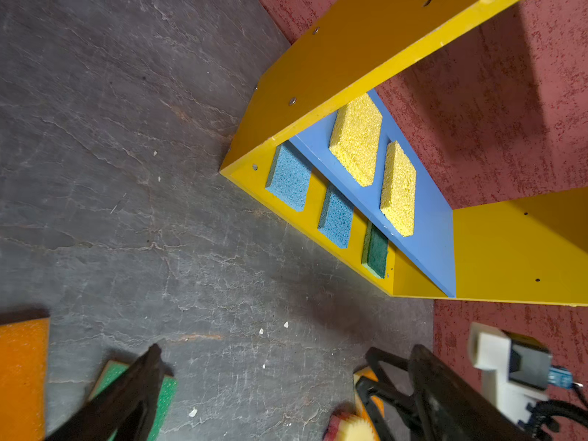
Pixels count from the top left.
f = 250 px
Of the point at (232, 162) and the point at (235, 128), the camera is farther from the point at (235, 128).
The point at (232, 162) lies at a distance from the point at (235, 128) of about 8.5 centimeters.
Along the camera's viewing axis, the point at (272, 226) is 39.7 centimeters out.
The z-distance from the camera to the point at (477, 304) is 79.7 centimeters.
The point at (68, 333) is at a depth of 21.4 centimeters.
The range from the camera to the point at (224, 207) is 34.2 centimeters.
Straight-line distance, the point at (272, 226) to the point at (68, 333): 26.1 centimeters.
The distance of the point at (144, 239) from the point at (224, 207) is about 10.7 centimeters.
